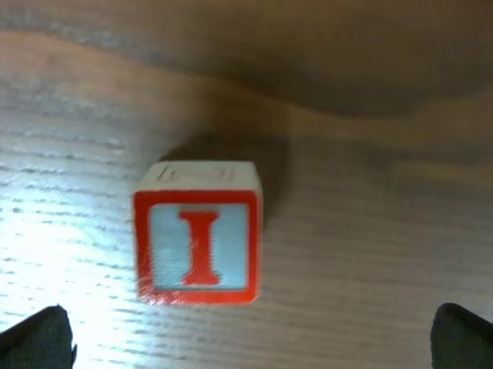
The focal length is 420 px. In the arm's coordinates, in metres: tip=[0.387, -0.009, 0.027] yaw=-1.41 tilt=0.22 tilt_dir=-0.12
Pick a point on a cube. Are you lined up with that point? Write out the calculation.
Cube: pixel (199, 198)
Spot straight below the gripper: (242, 317)
Error right in the picture ≈ -0.010 m
Error up in the picture ≈ 0.031 m
Picture right, in the arm's axes = (cos(yaw), sin(yaw)) = (cos(-1.41), sin(-1.41)) = (0.160, -0.987)
Picture up, in the arm's axes = (-sin(yaw), cos(yaw)) = (0.987, 0.160)
Move = error right × picture right + error up × picture up = -0.010 × (0.160, -0.987) + 0.031 × (0.987, 0.160) = (0.029, 0.015) m
Goal = tip + move = (0.387, -0.009) + (0.029, 0.015) = (0.416, 0.006) m
Length of the move = √(0.029² + 0.015²) = 0.033 m
Lined up (within 0.02 m)? 0.033 ≥ 0.02, so no
